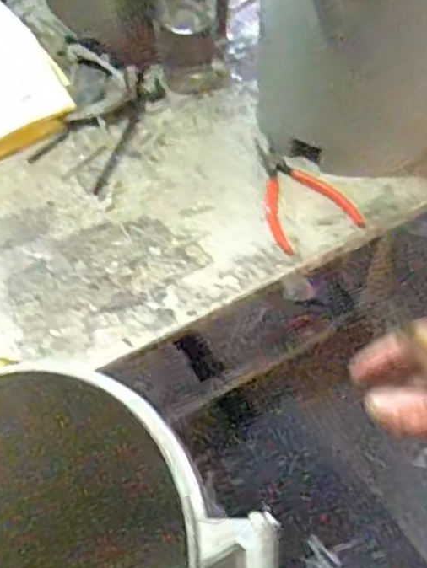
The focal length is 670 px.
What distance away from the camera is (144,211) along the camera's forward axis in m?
0.726

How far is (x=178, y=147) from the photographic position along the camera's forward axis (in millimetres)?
779

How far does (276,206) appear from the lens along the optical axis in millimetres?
734

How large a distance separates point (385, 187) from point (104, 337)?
13.38 inches

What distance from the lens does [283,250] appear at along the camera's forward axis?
2.288 feet

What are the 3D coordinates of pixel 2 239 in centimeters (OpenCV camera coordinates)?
(-23.1, -4.9, 71.8)

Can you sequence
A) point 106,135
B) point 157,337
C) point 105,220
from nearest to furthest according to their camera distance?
point 157,337, point 105,220, point 106,135

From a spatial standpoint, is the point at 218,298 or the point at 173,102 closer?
the point at 218,298

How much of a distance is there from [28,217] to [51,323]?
15.4 cm

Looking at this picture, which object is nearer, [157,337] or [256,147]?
[157,337]

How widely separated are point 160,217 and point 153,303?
0.108 metres

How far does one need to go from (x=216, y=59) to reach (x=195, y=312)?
374 mm

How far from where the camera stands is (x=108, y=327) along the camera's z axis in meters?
0.650

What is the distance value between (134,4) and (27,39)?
148 mm

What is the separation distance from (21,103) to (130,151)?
0.149m

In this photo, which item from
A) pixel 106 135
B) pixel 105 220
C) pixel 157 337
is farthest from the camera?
pixel 106 135

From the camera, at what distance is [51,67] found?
82.6 cm

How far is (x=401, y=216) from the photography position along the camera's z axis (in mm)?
730

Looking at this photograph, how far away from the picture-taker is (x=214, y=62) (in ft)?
2.842

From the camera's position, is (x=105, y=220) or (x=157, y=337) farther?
(x=105, y=220)

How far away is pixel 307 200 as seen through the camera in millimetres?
736

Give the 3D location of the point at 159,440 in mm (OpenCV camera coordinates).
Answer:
(-26, 75, 323)

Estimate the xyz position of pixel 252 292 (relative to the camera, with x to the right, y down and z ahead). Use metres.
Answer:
(0.038, 0.009, 0.678)
